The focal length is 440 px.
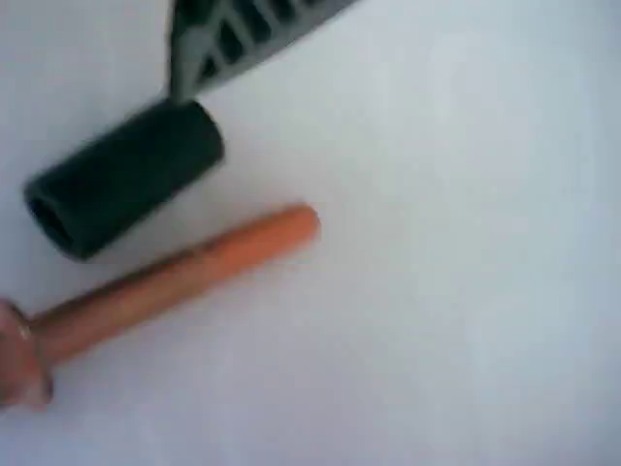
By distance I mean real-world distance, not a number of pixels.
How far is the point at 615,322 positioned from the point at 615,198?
0.161 feet

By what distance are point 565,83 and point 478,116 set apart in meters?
0.031

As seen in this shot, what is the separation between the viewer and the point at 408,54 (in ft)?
0.592

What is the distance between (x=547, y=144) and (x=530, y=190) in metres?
0.019

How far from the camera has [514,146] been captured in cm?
17.3

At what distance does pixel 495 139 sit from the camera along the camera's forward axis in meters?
0.175

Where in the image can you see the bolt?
(176,277)

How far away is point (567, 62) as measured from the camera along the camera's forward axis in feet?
0.529

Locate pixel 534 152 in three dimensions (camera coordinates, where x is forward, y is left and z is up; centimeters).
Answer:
(17.1, -8.9, 2.8)

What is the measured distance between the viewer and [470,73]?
0.173 metres

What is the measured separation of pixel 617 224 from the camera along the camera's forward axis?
0.166m

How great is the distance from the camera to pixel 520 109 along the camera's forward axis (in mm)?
170

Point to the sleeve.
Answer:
(121, 179)

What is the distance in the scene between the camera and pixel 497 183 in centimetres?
17.8

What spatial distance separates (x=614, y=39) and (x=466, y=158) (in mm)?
64

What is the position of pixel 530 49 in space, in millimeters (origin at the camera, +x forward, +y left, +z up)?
(165, -84, 66)
